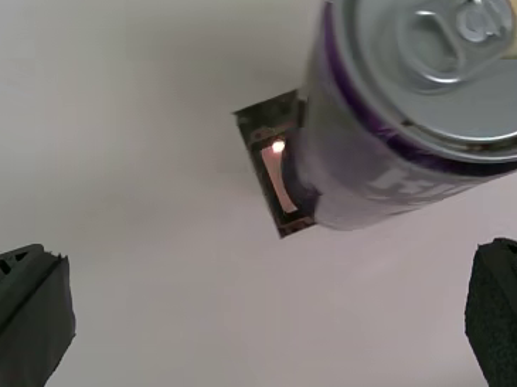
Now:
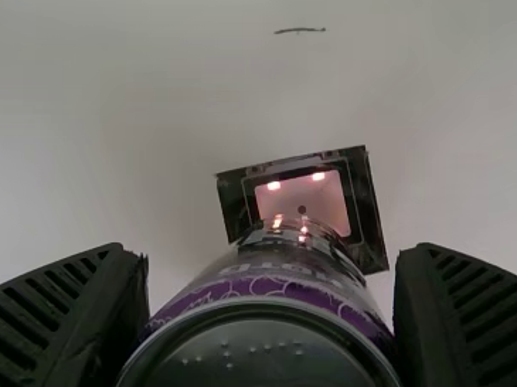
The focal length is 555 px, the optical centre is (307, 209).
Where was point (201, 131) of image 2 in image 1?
[214, 71]
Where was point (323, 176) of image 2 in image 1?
hidden
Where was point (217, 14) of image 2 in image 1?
out of view
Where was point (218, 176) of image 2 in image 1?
[237, 113]
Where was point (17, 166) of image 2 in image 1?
[24, 132]
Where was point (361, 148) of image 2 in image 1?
hidden
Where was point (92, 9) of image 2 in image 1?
out of view
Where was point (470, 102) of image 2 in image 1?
hidden
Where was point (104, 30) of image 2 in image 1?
out of view
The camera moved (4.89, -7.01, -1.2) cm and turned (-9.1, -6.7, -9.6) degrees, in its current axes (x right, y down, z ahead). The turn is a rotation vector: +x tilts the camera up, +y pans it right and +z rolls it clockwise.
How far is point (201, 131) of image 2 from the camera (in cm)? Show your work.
Same point in image 1: (214, 71)
Lens distortion: small
Corrected for the turn = (214, 71) rotated by (9.1, 6.7, 9.6) degrees = (309, -34)
Shift in y = -34 - 131 = -165 px
Pixels from centre = -34 - 209 = -243 px
Depth = (focal length × move down - pixels from centre × move ahead) / shift = (555 × (-7.01) - (-243) × (-1.2)) / (-165) = (-3890.55 - 291.6) / (-165) = -4182.15 / (-165) = 25.3 cm
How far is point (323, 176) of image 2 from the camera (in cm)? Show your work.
Same point in image 1: hidden, so can't triangulate
Estimated depth ≈ 25.5 cm
